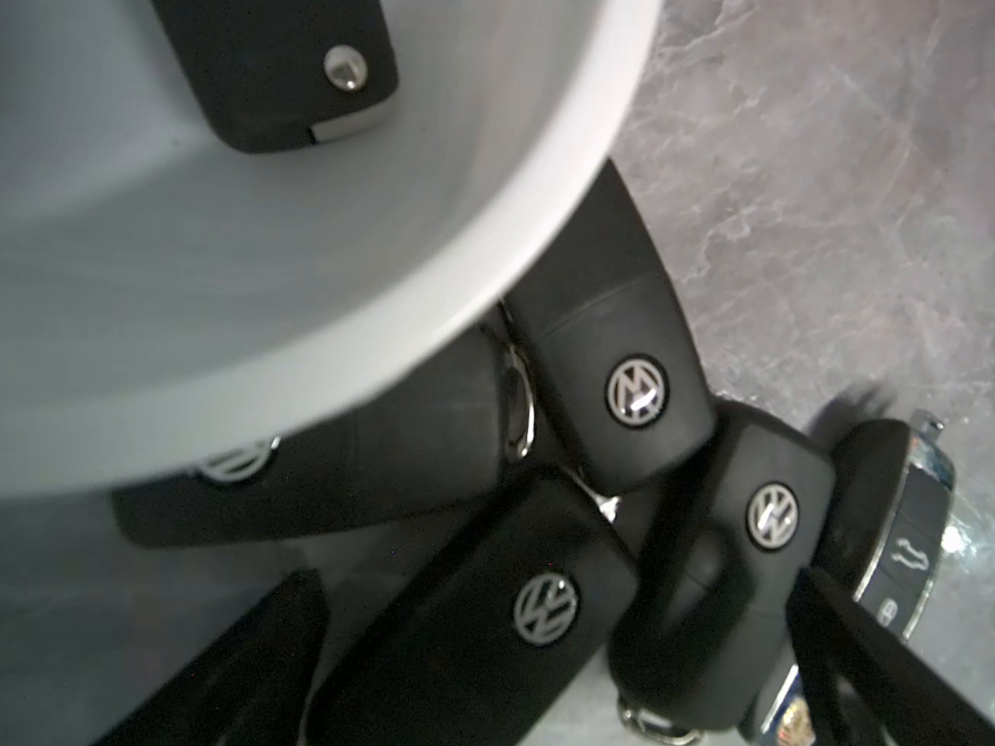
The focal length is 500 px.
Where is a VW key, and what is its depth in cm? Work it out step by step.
Position in the image: (540, 605)
Opposite edges: (410, 583), (546, 709)
Size in the image = √((546 - 410)² + (709 - 583)²) = 185 px
True size ≈ 3.2 cm
Depth = focal length × true size / size in the image = 500 × 3.2 / 185 = 8.6 cm
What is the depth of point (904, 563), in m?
0.108
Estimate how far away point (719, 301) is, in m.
0.122
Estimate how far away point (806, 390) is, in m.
0.129
